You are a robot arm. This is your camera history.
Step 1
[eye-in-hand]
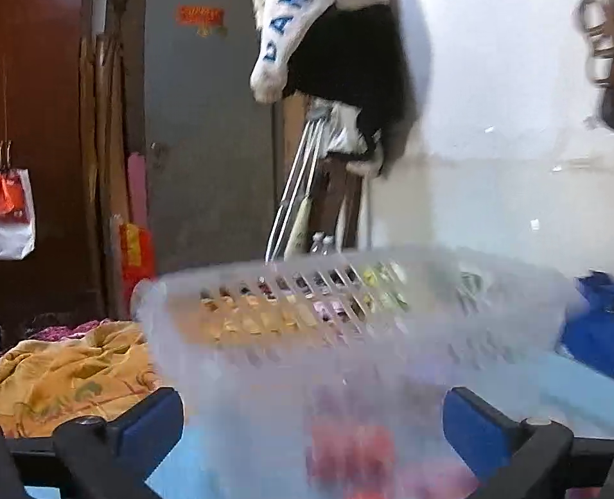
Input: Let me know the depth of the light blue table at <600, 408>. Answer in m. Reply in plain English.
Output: The distance from the camera to the light blue table at <600, 408> is 0.36 meters.
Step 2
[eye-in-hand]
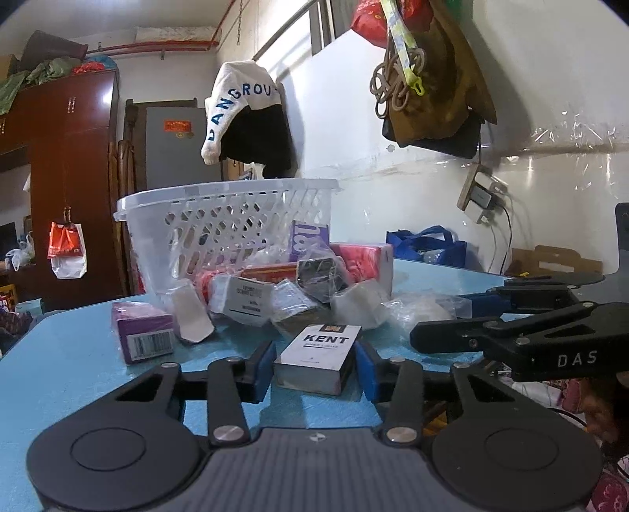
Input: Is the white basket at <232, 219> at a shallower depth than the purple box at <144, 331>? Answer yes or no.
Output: no
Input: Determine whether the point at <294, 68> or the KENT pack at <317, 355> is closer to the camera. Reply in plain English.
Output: Of the point at <294, 68> and the KENT pack at <317, 355>, nearest the camera position is the KENT pack at <317, 355>.
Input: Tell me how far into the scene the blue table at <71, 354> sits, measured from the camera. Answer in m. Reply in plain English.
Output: The estimated depth of the blue table at <71, 354> from the camera is 0.19 meters.
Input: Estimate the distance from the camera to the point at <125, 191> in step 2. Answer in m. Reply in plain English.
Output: The range from the camera to the point at <125, 191> in step 2 is 2.21 meters.
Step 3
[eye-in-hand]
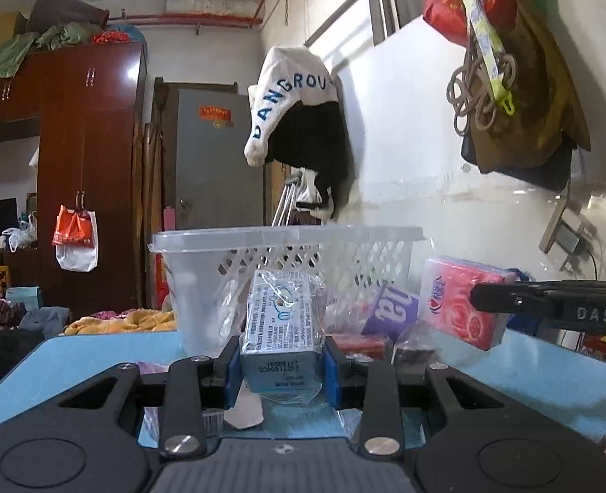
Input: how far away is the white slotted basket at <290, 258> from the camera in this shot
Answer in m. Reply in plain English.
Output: From the viewpoint of this photo, the white slotted basket at <290, 258> is 0.29 meters away.
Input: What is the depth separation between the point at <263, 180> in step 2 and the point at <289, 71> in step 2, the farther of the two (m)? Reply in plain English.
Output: The depth gap between the point at <263, 180> in step 2 and the farther point at <289, 71> in step 2 is 1.04 meters.
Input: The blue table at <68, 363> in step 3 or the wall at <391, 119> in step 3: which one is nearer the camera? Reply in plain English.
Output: Of the wall at <391, 119> in step 3 and the blue table at <68, 363> in step 3, the one nearer the lens is the blue table.
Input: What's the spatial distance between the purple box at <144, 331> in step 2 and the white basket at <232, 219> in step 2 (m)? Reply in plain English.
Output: As the crow flies, the purple box at <144, 331> in step 2 to the white basket at <232, 219> in step 2 is 0.16 meters.
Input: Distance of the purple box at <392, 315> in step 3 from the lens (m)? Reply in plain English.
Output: The purple box at <392, 315> in step 3 appears at a camera distance of 0.26 meters.
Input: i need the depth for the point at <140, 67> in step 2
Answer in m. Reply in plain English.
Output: The camera's distance to the point at <140, 67> in step 2 comes out to 2.11 meters.
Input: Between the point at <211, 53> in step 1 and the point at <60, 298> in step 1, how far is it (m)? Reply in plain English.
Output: The estimated distance from the point at <211, 53> in step 1 to the point at <60, 298> in step 1 is 1.60 meters.
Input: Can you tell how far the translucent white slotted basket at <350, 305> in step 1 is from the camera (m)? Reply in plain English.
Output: The translucent white slotted basket at <350, 305> in step 1 is at a depth of 0.40 meters.
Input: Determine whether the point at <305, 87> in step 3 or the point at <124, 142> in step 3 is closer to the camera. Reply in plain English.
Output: Of the point at <305, 87> in step 3 and the point at <124, 142> in step 3, the one in front from the camera's view is the point at <305, 87> in step 3.
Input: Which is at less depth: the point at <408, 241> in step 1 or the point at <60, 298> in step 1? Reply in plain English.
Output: Of the point at <408, 241> in step 1 and the point at <60, 298> in step 1, the camera is closer to the point at <408, 241> in step 1.
